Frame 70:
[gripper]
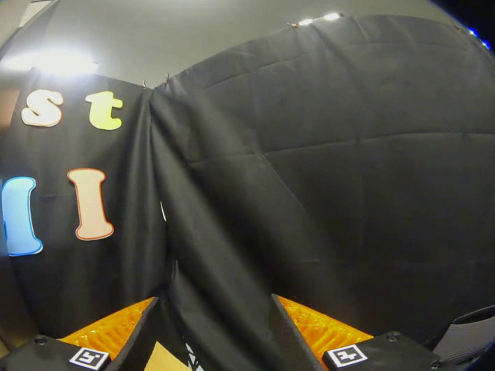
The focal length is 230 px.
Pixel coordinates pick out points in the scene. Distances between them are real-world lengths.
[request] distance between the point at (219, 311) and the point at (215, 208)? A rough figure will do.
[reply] 46 cm.
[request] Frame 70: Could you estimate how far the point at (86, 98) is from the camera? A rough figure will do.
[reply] 76 cm.
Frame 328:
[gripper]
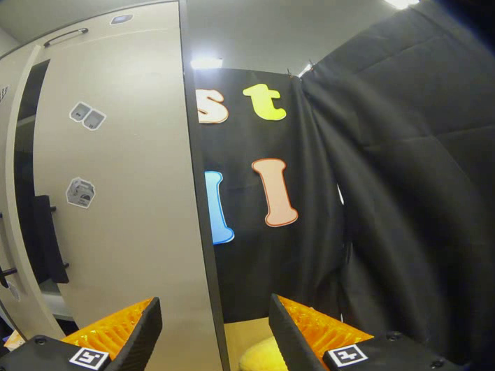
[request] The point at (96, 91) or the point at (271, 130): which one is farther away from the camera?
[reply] The point at (271, 130).
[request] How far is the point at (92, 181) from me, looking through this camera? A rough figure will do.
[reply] 24 cm.
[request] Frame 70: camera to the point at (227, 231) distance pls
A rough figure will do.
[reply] 75 cm.
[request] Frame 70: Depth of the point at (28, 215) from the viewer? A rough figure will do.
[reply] 45 cm.
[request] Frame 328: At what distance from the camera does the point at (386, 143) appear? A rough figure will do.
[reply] 72 cm.
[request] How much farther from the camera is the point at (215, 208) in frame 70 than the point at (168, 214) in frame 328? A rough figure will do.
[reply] 49 cm.
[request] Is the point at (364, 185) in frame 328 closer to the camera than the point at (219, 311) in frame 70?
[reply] No.
